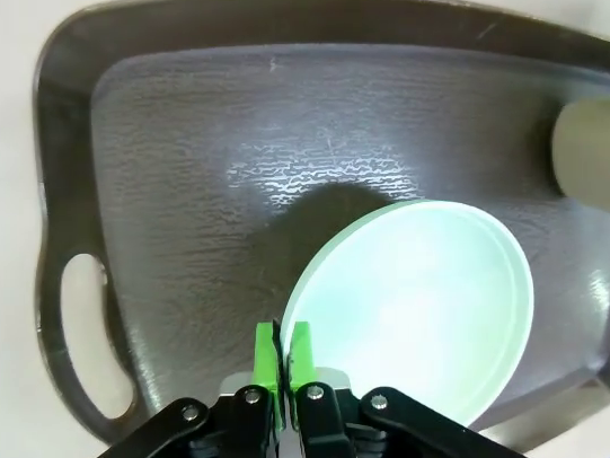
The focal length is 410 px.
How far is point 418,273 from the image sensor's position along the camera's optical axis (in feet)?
0.569

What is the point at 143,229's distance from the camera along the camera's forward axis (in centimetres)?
17.7

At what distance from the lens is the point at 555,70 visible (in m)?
0.208

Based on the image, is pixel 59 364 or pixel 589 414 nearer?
pixel 59 364

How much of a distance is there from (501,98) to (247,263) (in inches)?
6.43

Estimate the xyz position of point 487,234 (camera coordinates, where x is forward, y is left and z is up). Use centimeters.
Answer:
(16.3, -7.8, -0.2)

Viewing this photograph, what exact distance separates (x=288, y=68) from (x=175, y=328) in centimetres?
13.3

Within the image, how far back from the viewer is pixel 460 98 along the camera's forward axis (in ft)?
0.645

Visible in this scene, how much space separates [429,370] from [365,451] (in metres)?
0.097

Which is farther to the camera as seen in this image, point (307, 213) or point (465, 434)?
point (307, 213)

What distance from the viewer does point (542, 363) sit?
250 millimetres

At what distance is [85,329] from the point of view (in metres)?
0.175

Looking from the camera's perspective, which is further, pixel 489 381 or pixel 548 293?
pixel 548 293

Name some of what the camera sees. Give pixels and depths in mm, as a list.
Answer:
- bowl (416,306): 179 mm
- tray (169,170): 174 mm

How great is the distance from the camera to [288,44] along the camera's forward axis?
0.172 metres

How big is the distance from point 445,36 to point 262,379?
0.176m

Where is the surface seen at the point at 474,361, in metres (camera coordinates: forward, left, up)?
(0.181, -0.082, -0.065)

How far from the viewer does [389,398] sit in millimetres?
102
